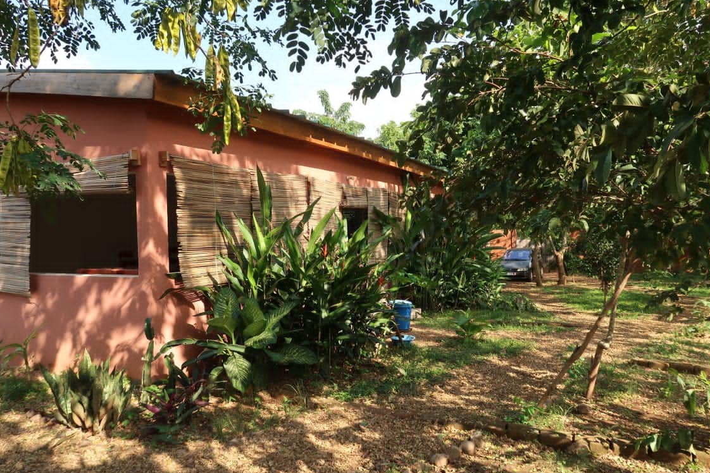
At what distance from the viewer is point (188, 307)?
189 inches

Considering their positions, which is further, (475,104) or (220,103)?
(220,103)

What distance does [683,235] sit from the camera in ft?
5.66

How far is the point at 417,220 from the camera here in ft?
7.89

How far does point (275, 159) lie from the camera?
6.06 m

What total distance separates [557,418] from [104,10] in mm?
6463

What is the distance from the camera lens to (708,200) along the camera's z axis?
1.82 meters

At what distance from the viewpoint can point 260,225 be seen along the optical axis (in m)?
5.49

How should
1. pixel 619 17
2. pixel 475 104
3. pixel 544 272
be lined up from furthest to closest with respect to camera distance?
pixel 544 272, pixel 475 104, pixel 619 17

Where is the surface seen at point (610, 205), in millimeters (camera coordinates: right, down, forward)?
(1713, -206, 3025)

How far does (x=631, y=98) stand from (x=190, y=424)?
378 cm

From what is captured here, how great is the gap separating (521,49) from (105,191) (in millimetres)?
4042

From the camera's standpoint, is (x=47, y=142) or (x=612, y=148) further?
(x=47, y=142)

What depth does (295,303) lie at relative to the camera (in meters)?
4.30

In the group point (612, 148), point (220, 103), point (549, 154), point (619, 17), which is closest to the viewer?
point (612, 148)

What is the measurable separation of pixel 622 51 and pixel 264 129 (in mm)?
3841

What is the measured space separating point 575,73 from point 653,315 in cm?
823

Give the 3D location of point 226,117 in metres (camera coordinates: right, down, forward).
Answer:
(-0.82, -0.76, 2.92)

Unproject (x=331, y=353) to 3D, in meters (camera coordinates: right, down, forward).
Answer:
(-0.27, 1.31, 5.06)

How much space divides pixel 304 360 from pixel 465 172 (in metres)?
2.31

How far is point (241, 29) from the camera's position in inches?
196

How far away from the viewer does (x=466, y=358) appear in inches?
221

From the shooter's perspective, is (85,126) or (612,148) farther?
(85,126)
